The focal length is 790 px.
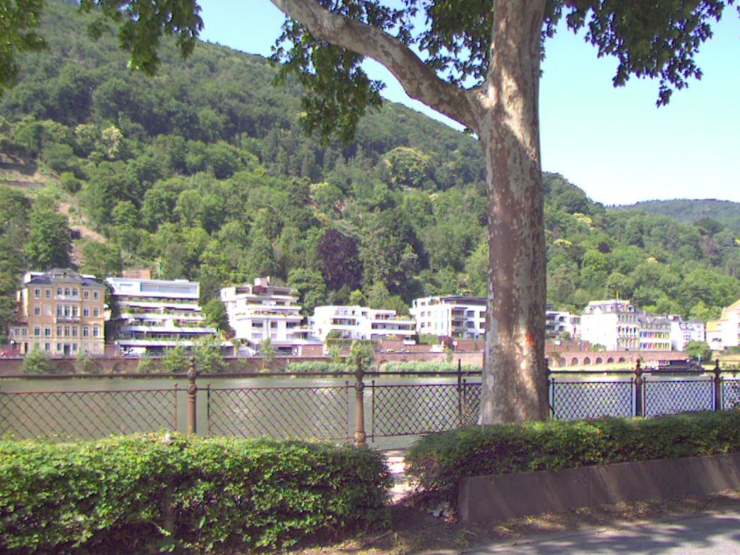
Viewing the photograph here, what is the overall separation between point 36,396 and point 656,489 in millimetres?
6881

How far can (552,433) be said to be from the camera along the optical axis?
7.55 meters

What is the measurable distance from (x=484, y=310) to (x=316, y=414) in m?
2.83

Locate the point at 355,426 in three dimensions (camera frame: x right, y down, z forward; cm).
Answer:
(-21, 203, 1104)

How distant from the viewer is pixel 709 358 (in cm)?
1564

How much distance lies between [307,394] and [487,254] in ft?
10.2

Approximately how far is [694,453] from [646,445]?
0.76 metres

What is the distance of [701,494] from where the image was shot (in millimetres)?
8322

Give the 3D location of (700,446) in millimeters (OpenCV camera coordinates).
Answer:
(3627, 1789, 8689)

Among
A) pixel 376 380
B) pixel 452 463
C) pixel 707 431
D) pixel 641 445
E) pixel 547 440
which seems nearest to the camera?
pixel 452 463

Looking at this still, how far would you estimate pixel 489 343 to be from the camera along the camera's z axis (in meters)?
9.48

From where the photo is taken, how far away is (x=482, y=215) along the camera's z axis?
9.58 metres

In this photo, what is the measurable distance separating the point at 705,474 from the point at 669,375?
6443mm

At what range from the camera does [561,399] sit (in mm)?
13350

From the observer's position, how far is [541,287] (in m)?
9.76

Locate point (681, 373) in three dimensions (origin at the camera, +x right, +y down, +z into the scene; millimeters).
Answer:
(5890, 1762, 15066)

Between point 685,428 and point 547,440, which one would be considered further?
point 685,428

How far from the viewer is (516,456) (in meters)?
7.36

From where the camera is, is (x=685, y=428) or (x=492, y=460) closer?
(x=492, y=460)

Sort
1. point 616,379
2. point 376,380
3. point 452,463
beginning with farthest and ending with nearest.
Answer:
point 616,379, point 376,380, point 452,463

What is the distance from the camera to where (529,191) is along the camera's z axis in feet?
31.3

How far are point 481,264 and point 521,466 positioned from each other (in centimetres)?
295

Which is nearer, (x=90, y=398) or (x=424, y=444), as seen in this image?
(x=424, y=444)
